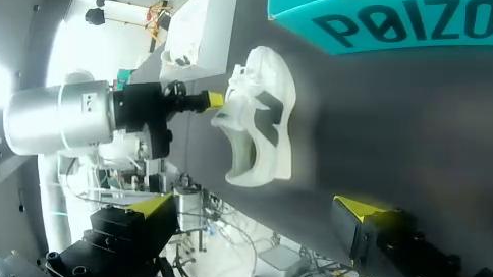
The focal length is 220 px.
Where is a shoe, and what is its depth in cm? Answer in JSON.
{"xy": [254, 116], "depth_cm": 38.2}
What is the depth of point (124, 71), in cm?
265.5
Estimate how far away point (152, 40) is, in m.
4.439
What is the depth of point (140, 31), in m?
4.189
